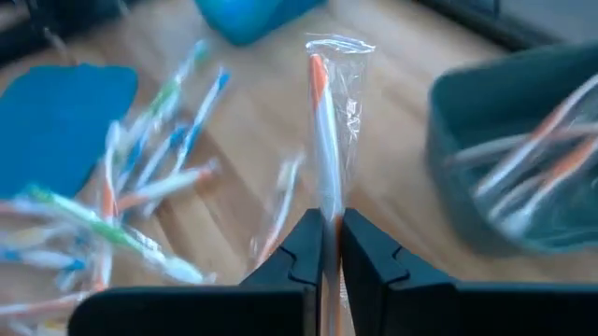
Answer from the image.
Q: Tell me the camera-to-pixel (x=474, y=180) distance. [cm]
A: ~26.4 centimetres.
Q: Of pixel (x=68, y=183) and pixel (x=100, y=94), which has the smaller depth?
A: Pixel (x=68, y=183).
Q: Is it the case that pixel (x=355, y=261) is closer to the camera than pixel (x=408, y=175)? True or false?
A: True.
